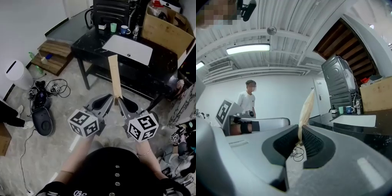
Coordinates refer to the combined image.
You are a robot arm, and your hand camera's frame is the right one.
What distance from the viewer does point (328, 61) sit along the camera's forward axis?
1040mm

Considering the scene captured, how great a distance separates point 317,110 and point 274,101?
2030mm

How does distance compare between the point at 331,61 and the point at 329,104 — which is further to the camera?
the point at 329,104

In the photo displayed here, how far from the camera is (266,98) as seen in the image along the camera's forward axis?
2184 millimetres

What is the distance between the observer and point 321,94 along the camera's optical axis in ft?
9.48

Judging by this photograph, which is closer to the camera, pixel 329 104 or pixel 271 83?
pixel 271 83

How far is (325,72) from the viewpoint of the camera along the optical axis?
118.4cm

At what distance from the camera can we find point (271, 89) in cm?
229.5

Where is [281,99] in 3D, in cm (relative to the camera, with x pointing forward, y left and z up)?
(232.9, 50.2, -5.4)

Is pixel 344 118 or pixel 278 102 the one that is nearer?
pixel 344 118

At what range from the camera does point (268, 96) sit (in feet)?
7.26

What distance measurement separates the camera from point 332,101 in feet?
3.71

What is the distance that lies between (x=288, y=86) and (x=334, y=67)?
6.272ft

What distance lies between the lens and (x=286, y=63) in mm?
2278

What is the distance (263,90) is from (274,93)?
1.510 feet

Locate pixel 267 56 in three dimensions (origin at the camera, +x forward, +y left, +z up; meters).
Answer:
(1.704, 0.971, 1.454)

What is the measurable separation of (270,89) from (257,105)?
79.0 centimetres
